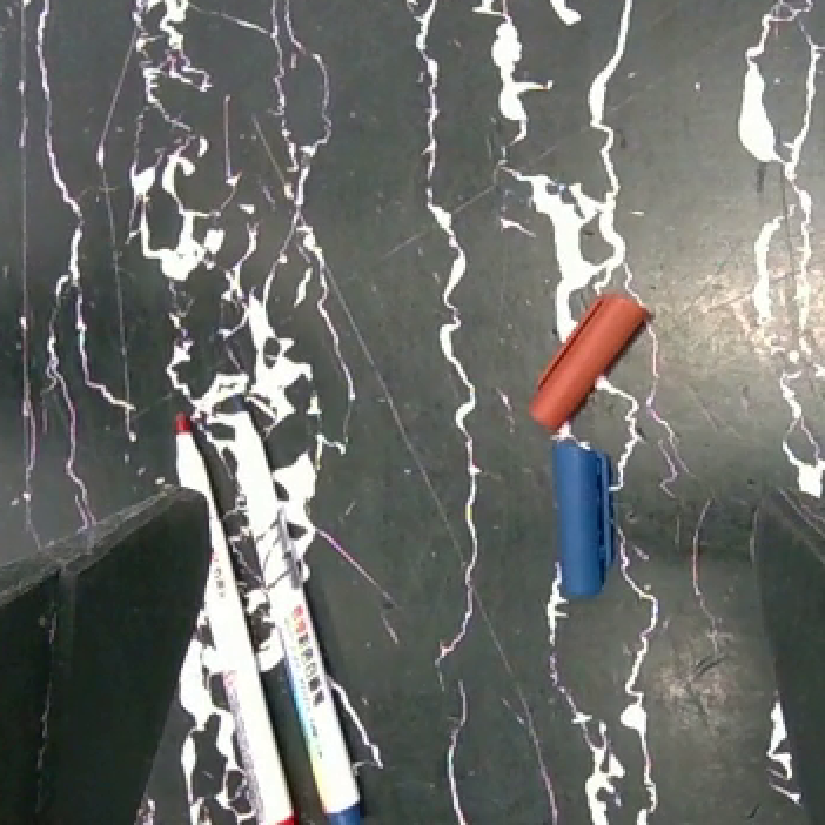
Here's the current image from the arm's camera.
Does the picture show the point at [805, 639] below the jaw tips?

Yes.

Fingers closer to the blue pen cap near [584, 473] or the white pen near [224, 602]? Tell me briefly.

Go with the blue pen cap.

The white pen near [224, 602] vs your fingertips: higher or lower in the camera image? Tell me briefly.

In the camera image, the white pen near [224, 602] appears lower than the fingertips.

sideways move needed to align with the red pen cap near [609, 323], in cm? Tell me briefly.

Approximately 3.1 centimetres right.

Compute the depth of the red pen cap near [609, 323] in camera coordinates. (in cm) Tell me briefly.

Roughly 24.7 centimetres from the viewpoint.

